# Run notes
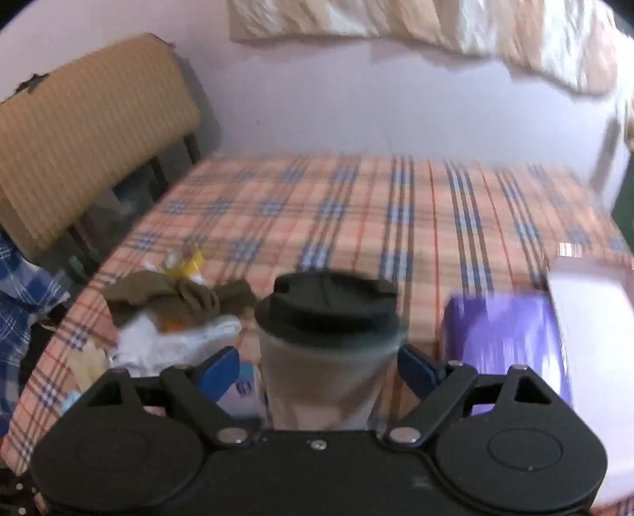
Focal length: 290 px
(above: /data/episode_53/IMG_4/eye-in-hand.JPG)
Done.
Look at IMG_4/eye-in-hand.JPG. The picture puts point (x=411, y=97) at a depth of 79.2 centimeters.
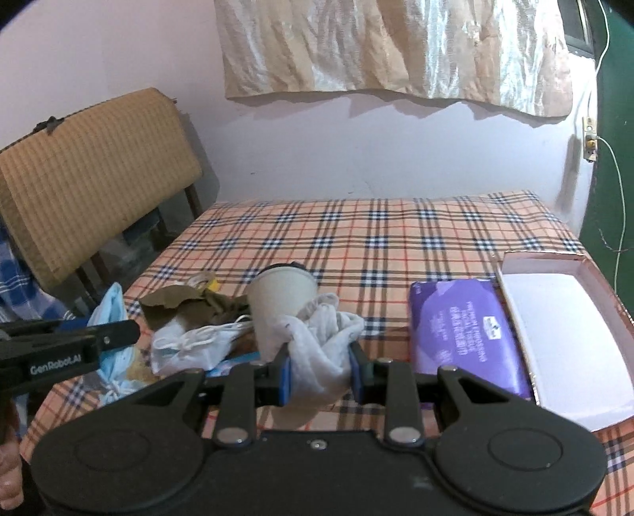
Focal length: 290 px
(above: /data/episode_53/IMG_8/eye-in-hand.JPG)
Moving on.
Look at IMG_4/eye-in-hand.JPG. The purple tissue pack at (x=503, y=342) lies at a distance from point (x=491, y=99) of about 89.4 centimeters.
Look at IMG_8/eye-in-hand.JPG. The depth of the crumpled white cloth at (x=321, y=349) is 12.0 centimeters.
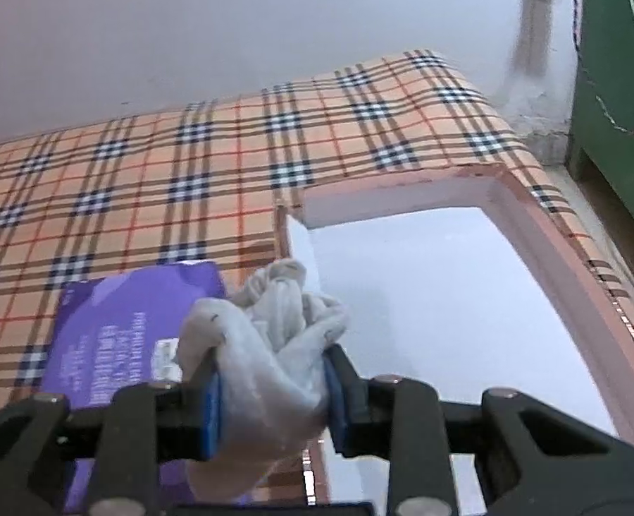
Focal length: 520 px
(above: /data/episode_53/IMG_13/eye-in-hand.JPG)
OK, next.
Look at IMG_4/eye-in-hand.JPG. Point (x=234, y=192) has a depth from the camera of 51.2 centimeters.
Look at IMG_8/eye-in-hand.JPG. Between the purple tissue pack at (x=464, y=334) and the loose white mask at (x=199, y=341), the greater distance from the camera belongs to the loose white mask.
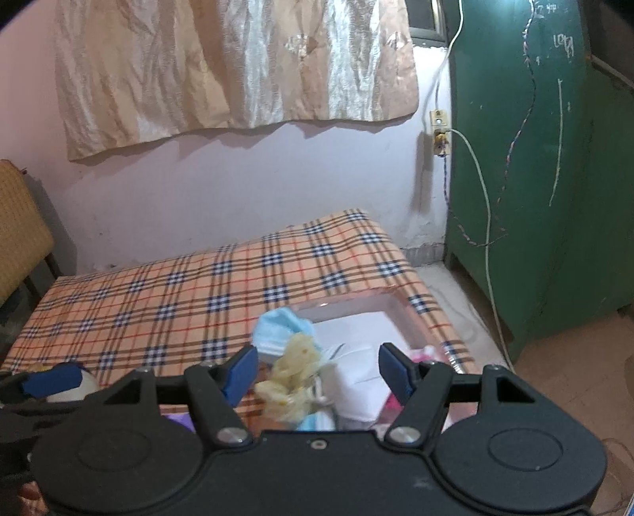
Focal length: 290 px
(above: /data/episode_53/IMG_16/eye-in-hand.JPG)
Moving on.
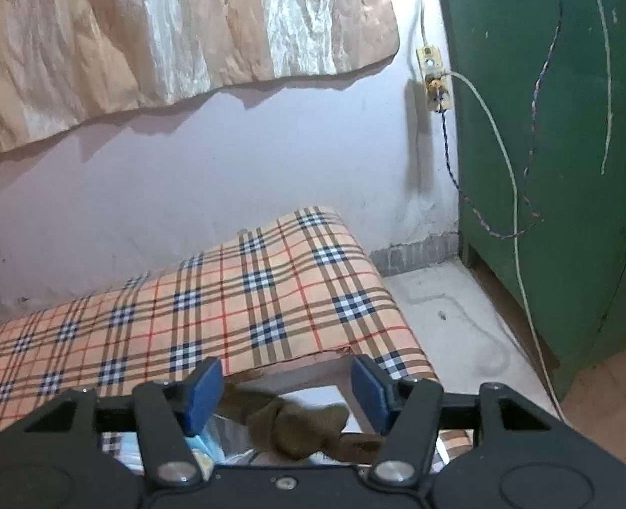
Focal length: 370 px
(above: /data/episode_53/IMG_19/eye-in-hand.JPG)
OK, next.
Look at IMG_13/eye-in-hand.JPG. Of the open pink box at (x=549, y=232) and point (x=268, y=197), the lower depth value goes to the open pink box at (x=549, y=232).
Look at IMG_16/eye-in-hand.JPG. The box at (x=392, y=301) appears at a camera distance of 41.5 centimeters.
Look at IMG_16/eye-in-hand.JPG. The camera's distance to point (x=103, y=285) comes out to 55.5 centimeters.
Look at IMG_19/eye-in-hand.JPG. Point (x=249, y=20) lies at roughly 73.5 centimeters from the camera.
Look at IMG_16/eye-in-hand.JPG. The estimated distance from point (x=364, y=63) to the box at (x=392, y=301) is 82.1 centimeters.
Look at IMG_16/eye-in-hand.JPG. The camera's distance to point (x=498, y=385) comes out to 7.4 centimeters.
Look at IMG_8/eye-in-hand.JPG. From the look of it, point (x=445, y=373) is 8.3 centimeters from the camera.
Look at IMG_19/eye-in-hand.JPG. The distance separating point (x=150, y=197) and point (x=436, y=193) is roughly 81.4 centimeters.
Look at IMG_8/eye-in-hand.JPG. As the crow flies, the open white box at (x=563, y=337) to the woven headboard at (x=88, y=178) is 116.3 centimeters.
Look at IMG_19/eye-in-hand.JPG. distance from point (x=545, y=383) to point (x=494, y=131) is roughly 58.9 centimeters
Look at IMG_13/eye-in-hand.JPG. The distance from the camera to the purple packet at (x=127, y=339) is 25.3 centimeters.
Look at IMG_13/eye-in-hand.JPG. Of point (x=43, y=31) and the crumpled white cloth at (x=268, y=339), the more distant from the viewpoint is point (x=43, y=31).
